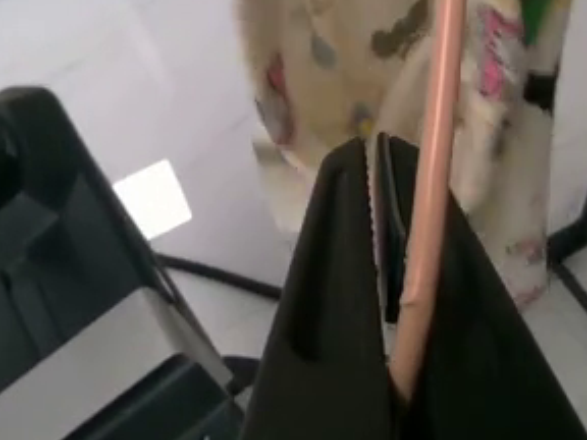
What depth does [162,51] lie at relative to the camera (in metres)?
1.395

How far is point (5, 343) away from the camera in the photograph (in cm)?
43.1

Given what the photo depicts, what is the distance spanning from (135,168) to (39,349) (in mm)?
881

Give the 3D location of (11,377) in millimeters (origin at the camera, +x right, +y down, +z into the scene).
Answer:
(-175, 97, 420)

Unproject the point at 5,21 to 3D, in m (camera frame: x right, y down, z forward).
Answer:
(-0.667, -0.461, 1.516)

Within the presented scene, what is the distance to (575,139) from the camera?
114.6 centimetres

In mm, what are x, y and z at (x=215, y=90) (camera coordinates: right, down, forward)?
(-157, -263, 1327)

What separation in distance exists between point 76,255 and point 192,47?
1.023 m

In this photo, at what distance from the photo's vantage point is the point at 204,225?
1.195m

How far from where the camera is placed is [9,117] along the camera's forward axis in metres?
0.478

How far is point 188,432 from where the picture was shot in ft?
1.313

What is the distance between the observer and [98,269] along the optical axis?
0.433 m

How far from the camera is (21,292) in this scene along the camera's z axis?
44.1 cm

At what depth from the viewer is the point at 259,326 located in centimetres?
109.3
